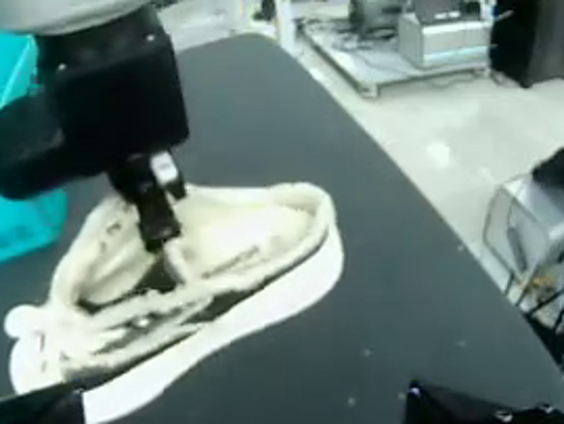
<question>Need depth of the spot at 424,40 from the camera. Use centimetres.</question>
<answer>Maybe 182.9 centimetres.</answer>
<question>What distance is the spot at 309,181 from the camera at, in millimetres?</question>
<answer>The spot at 309,181 sits about 463 millimetres away.</answer>
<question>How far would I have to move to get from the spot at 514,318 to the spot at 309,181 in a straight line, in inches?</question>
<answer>Close to 9.7 inches.</answer>
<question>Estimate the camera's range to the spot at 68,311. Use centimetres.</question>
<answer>That's 26.0 centimetres.</answer>
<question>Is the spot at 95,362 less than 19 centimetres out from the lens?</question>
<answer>no</answer>
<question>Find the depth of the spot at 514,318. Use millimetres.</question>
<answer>Roughly 323 millimetres.</answer>
